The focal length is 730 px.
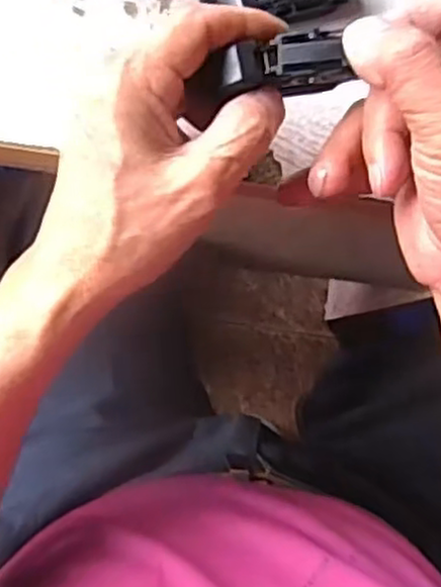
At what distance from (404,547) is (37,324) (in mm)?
233

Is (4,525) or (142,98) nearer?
(142,98)

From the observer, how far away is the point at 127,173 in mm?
277

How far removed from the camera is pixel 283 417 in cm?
111.5

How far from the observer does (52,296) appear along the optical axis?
28.8 cm

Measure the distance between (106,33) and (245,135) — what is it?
0.12 m

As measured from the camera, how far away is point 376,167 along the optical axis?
1.021 ft

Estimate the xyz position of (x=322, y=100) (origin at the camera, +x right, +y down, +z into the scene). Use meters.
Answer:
(0.051, -0.098, 0.384)

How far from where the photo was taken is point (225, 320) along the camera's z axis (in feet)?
3.57

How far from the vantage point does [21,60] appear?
35.2 centimetres

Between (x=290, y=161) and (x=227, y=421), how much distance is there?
0.21 meters

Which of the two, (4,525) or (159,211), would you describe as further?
(4,525)

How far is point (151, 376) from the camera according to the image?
53.9 cm

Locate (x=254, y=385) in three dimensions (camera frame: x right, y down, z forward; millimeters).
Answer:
(49, 139, 1095)

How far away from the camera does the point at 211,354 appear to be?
107.5 centimetres

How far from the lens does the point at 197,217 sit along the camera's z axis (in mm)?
285

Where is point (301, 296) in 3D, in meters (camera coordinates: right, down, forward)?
(0.128, 0.007, 1.179)

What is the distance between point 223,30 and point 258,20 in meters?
0.02

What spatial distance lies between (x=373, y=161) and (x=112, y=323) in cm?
26.1

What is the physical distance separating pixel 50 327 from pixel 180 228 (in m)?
0.07
